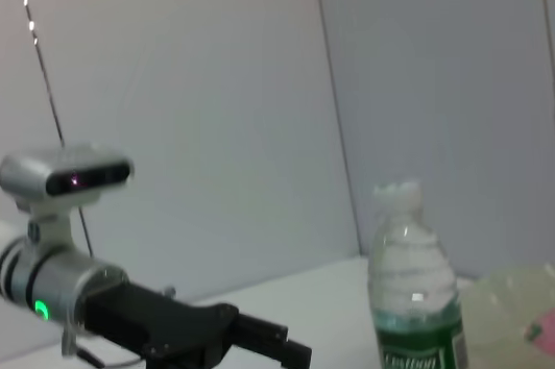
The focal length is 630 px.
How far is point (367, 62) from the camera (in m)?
0.83
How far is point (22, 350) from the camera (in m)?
0.82
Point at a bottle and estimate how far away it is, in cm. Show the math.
Pixel: (416, 338)
Endpoints: (373, 319), (460, 304)
Size in pixels = √((460 − 373)² + (319 − 304)²) = 88 px
Actual size ≈ 5.7 cm
Depth = focal length × actual size / size in pixels = 630 × 5.7 / 88 = 40.8 cm
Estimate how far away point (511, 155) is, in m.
0.64
